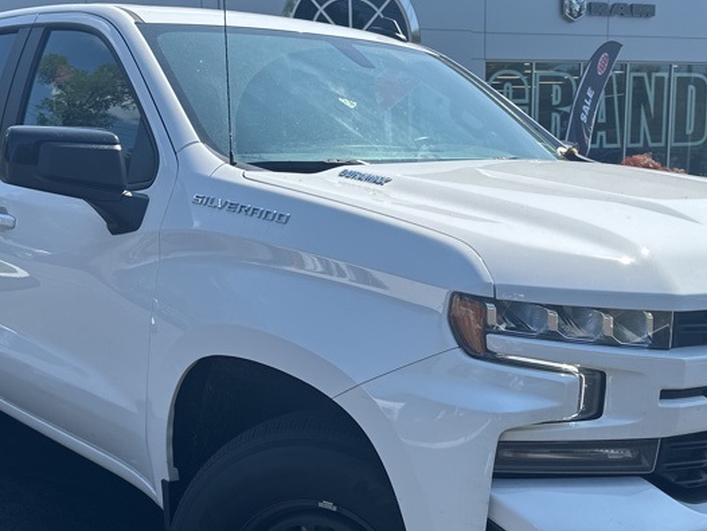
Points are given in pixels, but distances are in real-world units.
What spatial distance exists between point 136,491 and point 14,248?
5.15 ft

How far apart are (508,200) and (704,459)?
840mm

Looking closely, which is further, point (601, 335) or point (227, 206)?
point (227, 206)

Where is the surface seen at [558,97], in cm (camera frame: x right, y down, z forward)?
(565, -459, 2849)

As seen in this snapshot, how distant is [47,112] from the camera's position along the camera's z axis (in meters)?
3.93

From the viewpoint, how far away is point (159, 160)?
3157 millimetres

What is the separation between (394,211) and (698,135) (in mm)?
29864

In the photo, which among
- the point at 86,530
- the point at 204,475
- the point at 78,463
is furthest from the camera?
the point at 78,463

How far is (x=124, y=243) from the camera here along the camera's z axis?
3.19 m

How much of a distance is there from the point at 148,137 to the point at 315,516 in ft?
4.41

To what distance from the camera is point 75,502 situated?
15.2 ft

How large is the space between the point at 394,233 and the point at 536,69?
87.8 feet

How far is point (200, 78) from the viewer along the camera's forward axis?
3400 millimetres

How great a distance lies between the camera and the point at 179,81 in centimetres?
334

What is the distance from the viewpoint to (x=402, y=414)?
2.26 m

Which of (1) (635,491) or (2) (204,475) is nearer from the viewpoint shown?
(1) (635,491)

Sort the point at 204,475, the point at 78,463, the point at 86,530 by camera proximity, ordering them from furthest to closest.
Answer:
the point at 78,463 > the point at 86,530 > the point at 204,475

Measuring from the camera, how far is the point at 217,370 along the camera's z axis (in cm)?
293

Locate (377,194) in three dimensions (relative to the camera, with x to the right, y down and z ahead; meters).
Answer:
(0.06, -0.19, 2.73)

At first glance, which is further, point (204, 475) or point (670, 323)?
point (204, 475)

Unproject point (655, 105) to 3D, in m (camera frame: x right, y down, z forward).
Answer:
(8.69, -4.57, 29.68)

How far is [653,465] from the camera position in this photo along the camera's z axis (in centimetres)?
220

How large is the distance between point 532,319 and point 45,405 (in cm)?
219
